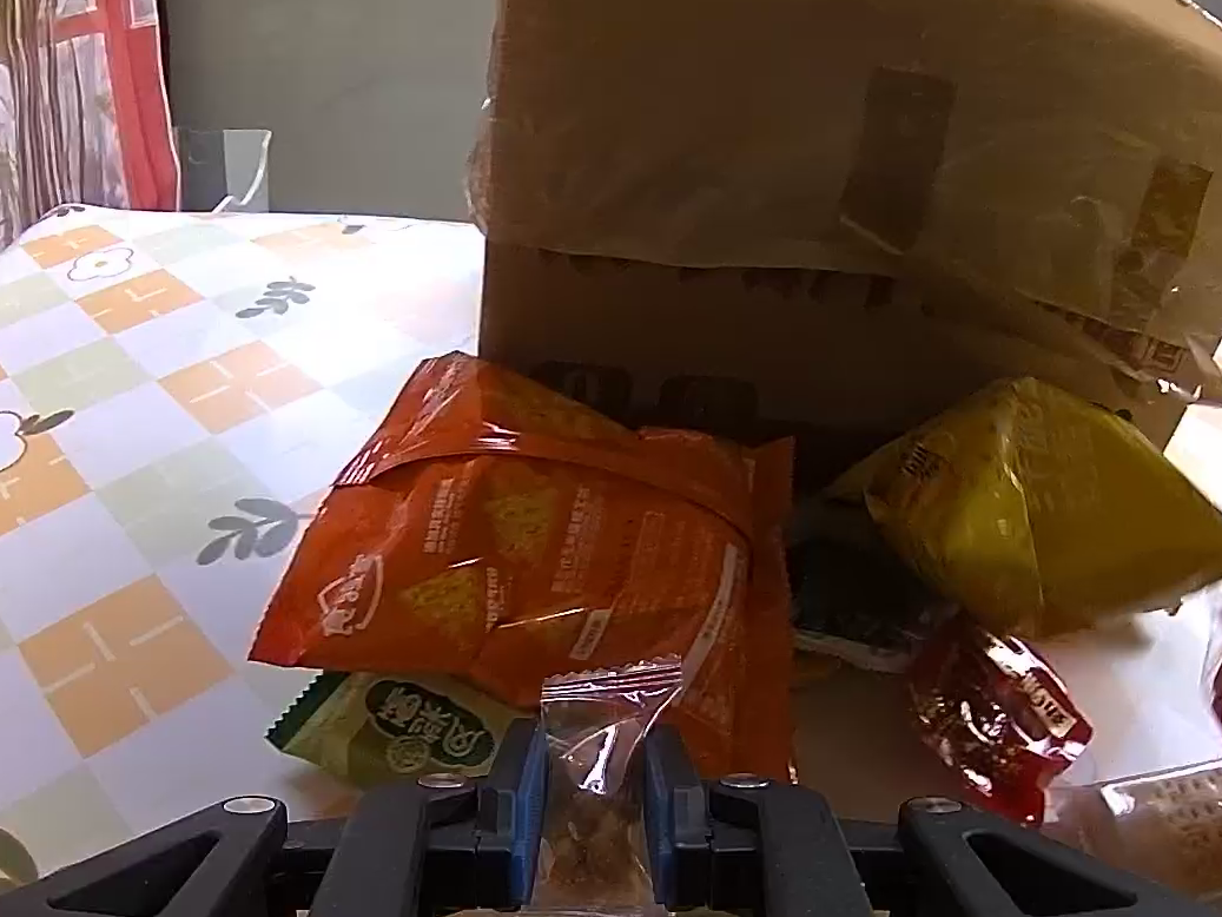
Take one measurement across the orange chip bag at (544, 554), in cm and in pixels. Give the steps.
True span ≈ 13.1 cm
Edges: (325, 499), (787, 615)
Apparent span = √((787 − 325)² + (615 − 499)²) = 476 px
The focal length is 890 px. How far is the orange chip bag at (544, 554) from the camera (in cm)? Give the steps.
Depth = focal length × true span / apparent span = 890 × 13.1 / 476 = 24.5 cm
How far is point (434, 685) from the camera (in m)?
0.23
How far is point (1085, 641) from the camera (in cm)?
30.1
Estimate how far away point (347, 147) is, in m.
1.34
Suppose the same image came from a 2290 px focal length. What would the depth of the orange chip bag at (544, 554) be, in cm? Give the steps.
Depth = focal length × true span / apparent span = 2290 × 13.1 / 476 = 63.0 cm
